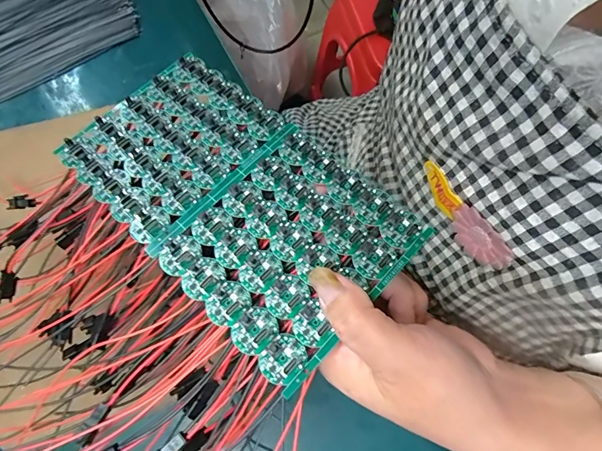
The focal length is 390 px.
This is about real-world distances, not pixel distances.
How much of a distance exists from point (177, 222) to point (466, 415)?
16.7cm

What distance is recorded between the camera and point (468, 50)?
0.185m

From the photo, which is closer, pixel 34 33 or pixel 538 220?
pixel 538 220

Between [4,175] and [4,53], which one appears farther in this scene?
[4,53]

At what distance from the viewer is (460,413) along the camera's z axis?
0.557ft

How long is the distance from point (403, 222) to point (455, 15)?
10.5 cm

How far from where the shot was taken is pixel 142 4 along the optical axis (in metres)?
0.375

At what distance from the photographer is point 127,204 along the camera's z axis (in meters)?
0.214

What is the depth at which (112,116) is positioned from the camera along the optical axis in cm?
24.6

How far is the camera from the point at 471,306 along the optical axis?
0.825 feet

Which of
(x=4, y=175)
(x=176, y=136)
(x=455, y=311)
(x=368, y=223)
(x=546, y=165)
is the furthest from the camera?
(x=4, y=175)

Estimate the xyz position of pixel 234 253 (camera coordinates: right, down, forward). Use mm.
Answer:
(-34, 14, 199)

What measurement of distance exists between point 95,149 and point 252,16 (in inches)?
24.15

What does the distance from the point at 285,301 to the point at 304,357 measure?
2.7 cm

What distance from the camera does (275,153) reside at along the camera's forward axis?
0.733 feet

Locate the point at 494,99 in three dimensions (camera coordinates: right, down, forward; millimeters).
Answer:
(90, -59, 181)

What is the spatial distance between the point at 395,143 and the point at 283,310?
0.142 metres

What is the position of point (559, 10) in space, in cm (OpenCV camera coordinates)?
(9.4, -7.8, 14.1)

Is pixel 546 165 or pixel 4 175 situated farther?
pixel 4 175

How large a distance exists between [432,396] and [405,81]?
7.22 inches

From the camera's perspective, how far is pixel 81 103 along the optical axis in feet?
1.123

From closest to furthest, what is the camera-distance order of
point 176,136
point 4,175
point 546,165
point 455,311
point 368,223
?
point 546,165 < point 368,223 < point 176,136 < point 455,311 < point 4,175

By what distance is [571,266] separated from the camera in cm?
17.7
